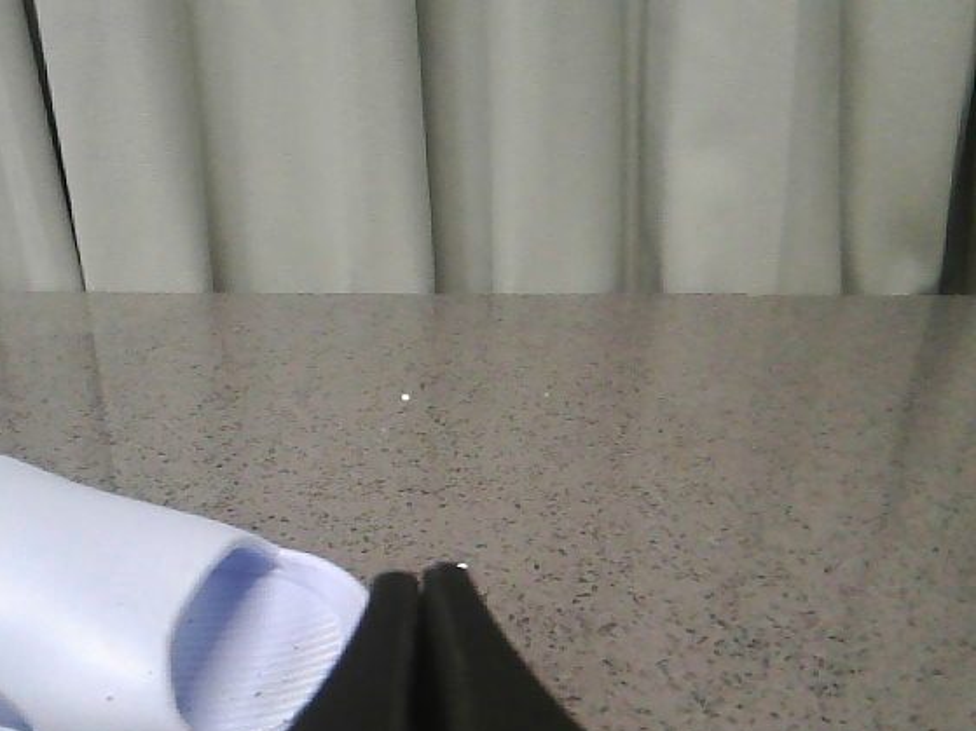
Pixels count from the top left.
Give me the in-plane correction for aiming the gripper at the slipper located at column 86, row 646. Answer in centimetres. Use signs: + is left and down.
[7.8, 5.3]
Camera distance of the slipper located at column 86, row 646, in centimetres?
20.0
